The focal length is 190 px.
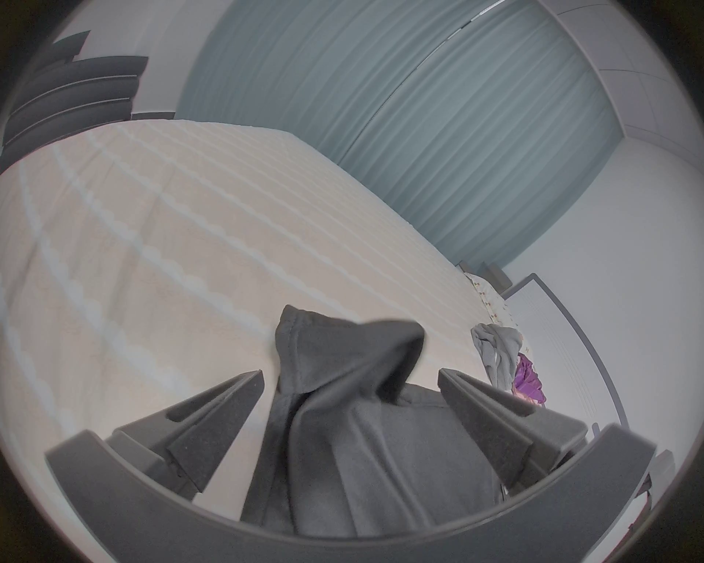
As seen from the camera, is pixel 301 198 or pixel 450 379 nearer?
pixel 450 379

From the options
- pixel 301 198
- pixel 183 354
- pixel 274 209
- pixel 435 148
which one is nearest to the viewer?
pixel 183 354

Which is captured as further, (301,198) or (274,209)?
(301,198)

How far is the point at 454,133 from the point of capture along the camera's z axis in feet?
3.21

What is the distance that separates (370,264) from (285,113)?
1391 mm

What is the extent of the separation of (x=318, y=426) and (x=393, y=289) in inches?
11.27

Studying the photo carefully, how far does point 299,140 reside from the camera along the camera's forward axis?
0.86 m

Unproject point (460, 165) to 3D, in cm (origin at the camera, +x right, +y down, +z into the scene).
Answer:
(77.0, -81.8, 109.7)

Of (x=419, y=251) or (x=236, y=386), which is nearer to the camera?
(x=236, y=386)

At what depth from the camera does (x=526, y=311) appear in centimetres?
109.6

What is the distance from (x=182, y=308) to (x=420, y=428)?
10.76 inches

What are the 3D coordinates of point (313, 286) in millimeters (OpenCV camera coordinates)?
(-48, 6, 237)

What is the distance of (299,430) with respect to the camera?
11.6 centimetres

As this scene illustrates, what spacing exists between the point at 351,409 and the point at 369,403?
0.02m

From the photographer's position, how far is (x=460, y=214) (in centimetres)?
131.4

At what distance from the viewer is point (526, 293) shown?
1164 mm

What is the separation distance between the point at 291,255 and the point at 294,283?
49 mm

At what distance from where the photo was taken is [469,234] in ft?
4.57

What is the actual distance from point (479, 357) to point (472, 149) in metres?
1.35

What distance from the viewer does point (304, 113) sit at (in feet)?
3.30

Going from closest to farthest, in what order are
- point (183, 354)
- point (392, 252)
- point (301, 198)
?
point (183, 354)
point (301, 198)
point (392, 252)

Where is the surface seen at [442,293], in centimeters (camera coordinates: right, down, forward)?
(29.6, 4.0, 58.1)

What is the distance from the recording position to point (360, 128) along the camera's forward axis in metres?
1.05
